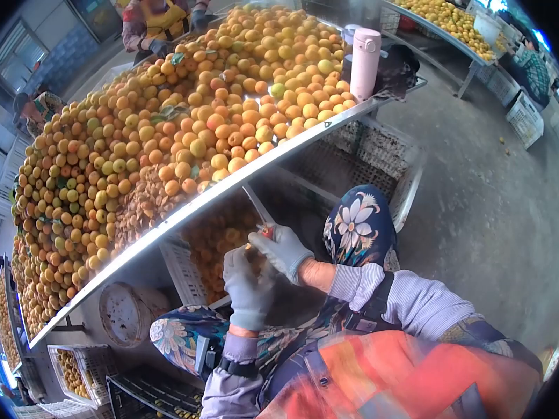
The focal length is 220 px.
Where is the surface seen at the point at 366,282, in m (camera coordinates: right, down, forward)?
(0.129, 0.106, 0.283)

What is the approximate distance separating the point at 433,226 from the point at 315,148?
0.642 meters

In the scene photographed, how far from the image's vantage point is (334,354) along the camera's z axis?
0.236m

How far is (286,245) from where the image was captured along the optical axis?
0.336 m

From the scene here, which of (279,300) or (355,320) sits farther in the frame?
(279,300)

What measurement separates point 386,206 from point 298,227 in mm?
475

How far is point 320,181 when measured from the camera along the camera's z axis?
0.886 metres

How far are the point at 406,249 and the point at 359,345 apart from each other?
0.694m

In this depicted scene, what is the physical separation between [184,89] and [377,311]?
2.545ft

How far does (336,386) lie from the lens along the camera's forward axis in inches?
7.63

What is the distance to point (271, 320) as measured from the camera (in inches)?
28.80

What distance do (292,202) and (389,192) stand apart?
0.423 m

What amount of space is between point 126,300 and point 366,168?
1.171 metres

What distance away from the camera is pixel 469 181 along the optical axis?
2.628ft

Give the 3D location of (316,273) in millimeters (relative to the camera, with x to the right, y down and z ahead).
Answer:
(56, 95, 307)

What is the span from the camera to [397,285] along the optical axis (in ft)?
0.860

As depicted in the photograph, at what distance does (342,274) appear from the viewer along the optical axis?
30.1 cm

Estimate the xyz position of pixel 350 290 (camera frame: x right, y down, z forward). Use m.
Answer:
(0.106, 0.120, 0.291)

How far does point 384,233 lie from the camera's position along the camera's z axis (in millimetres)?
359

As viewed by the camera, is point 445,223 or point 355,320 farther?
point 445,223
